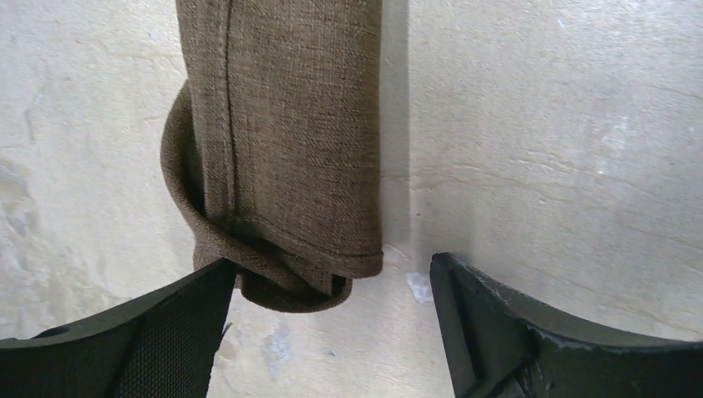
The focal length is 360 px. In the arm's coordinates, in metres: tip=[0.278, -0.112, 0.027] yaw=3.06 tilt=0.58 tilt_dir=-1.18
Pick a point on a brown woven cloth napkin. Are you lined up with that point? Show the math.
Brown woven cloth napkin: pixel (269, 145)
Spot straight below the gripper: (338, 262)
Gap right in the image ≈ -0.019 m
Gap up in the image ≈ 0.050 m
Image right, in the arm's axes = (cos(yaw), sin(yaw)) = (cos(3.06), sin(3.06)) = (-0.997, 0.082)
Image up, in the arm's axes = (-sin(yaw), cos(yaw)) = (-0.082, -0.997)
Move = gap right * image right + gap up * image up = -0.019 * (-0.997, 0.082) + 0.050 * (-0.082, -0.997) = (0.015, -0.051) m
Goal = tip + move = (0.278, -0.112) + (0.015, -0.051) = (0.293, -0.163) m
Length of the move = sqrt(0.015^2 + (-0.051)^2) = 0.053 m
Lined up (within 0.02 m)? 0.053 >= 0.02, so no
